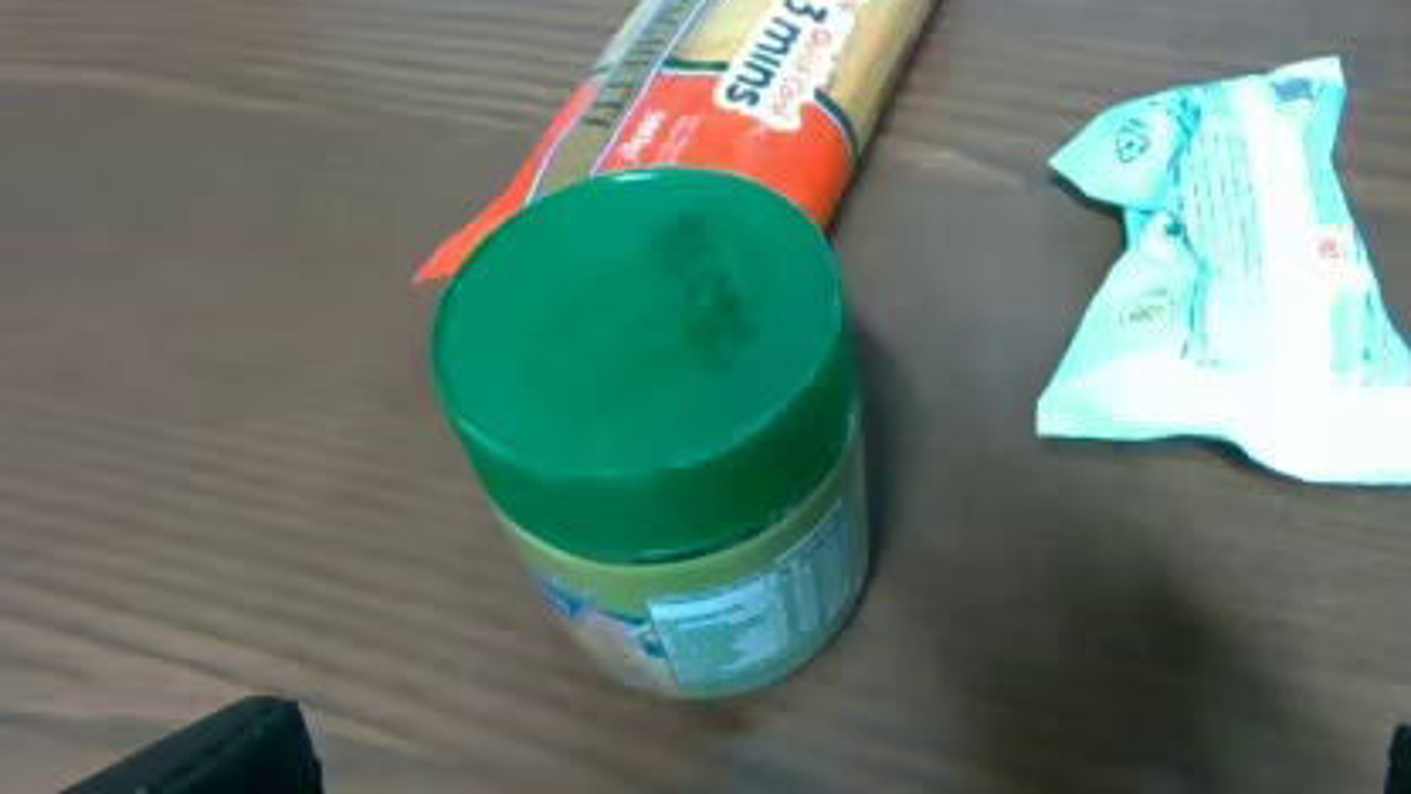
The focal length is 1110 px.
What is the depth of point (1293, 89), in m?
0.261
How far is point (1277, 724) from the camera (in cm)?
20.9
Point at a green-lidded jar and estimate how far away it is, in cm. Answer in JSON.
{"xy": [642, 324], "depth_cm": 17.1}
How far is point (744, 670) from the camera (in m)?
0.205
